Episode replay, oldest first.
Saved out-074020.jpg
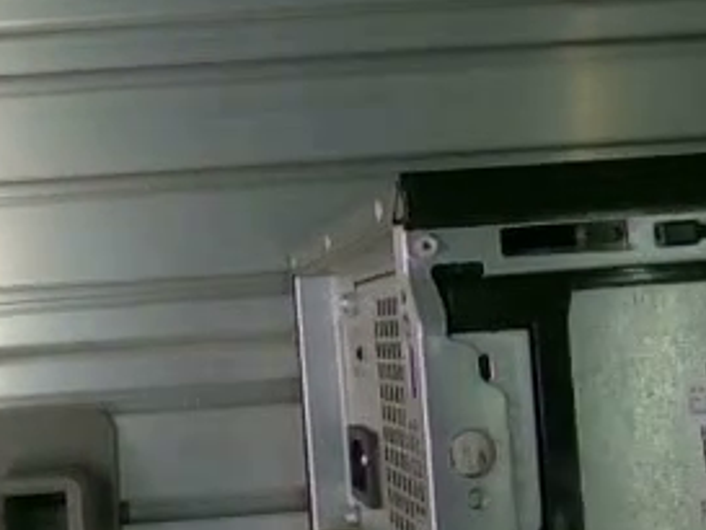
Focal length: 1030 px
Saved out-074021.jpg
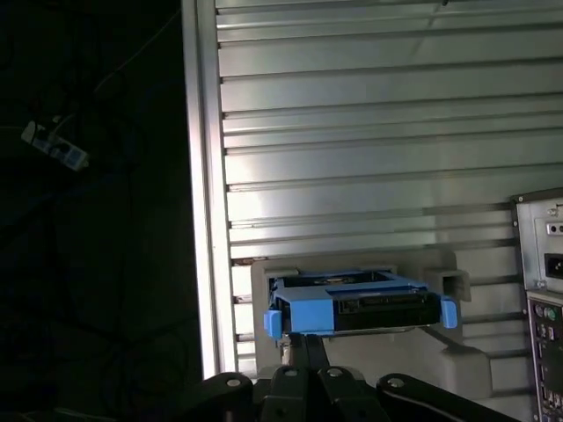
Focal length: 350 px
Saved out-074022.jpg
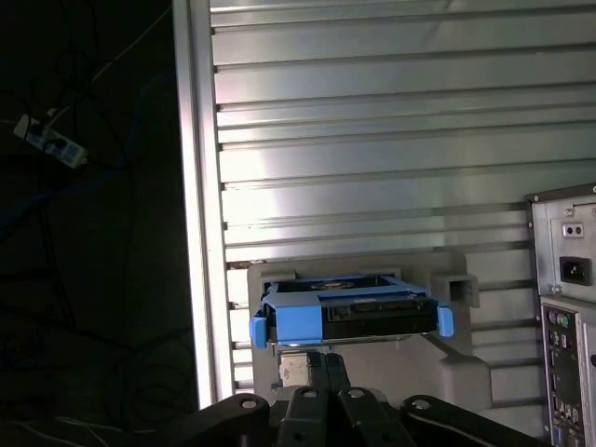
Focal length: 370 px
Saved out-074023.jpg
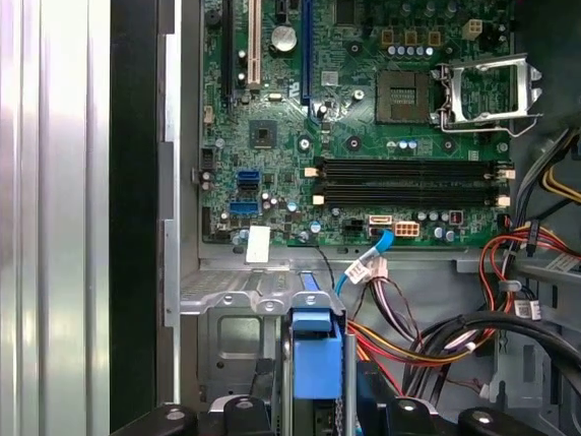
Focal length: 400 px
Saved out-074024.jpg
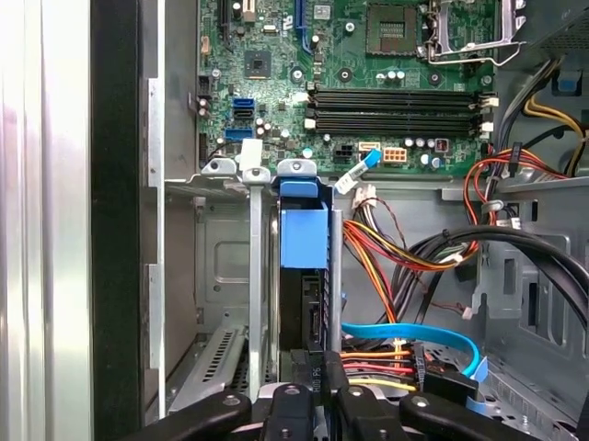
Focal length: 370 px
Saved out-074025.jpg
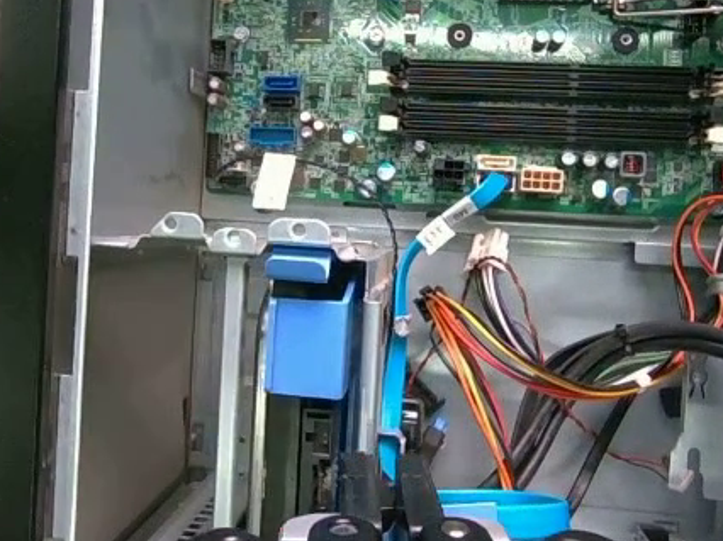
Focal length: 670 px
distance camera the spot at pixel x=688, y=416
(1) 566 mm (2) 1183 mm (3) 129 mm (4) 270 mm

4

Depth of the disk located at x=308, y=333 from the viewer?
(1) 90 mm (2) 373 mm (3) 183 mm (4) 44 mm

3

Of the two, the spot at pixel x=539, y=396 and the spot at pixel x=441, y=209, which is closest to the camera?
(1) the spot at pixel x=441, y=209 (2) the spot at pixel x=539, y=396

2

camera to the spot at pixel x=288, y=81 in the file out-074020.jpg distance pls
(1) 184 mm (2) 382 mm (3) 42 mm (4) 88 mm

2

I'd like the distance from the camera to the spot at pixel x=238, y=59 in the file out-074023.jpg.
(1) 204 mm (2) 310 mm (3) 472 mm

2

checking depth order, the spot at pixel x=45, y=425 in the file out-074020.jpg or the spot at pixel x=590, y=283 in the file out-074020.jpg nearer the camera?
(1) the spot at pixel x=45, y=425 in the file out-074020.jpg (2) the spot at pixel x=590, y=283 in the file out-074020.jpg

2

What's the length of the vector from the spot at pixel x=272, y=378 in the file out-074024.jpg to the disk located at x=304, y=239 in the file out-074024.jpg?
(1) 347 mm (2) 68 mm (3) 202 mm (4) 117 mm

2

